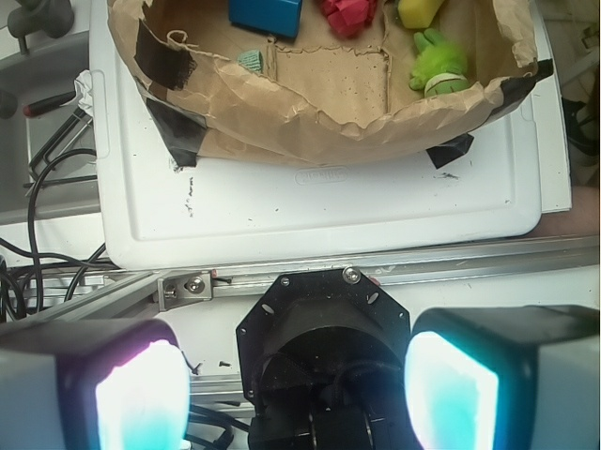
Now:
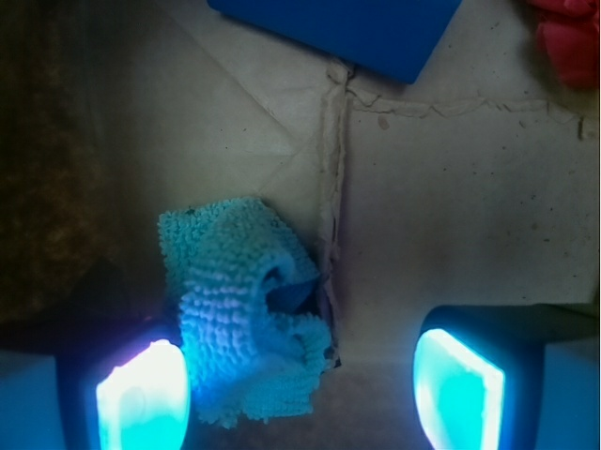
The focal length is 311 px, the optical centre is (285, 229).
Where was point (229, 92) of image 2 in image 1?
[234, 47]
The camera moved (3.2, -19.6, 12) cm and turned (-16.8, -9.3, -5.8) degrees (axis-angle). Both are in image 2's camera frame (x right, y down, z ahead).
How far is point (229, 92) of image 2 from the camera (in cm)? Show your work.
In image 1: (234, 47)
Lens distortion: small
With the camera's turn undone = (234, 47) rotated by (16.8, 9.3, 5.8) degrees = (307, -106)
Shift in y = -106 - 92 = -198 px
Pixels from centre = -106 - 229 = -335 px
Depth = (focal length · move down - pixels from centre · move ahead) / shift = (311 · (-19.6) - (-335) · 12) / (-198) = (-6095.6 - (-4020)) / (-198) = -2075.6 / (-198) = 10.5 cm
